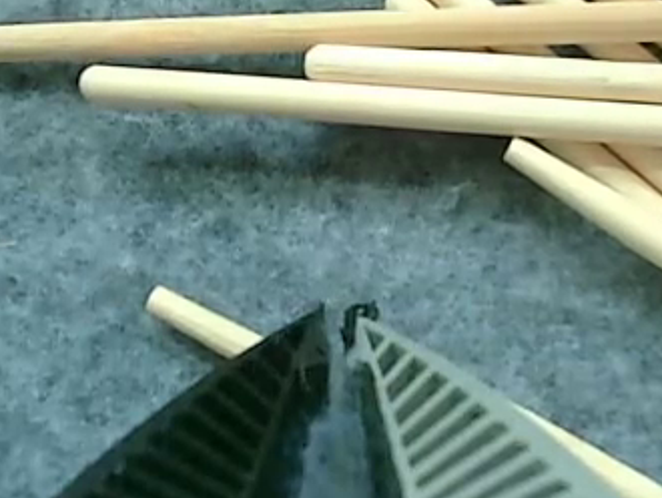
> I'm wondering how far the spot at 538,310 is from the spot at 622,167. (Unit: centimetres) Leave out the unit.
2.4
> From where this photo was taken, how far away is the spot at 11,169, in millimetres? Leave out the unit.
143
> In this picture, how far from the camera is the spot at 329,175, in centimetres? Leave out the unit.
13.7
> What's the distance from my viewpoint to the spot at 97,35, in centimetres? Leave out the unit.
13.5
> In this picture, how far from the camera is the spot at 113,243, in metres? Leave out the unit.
0.141
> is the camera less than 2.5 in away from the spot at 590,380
No.
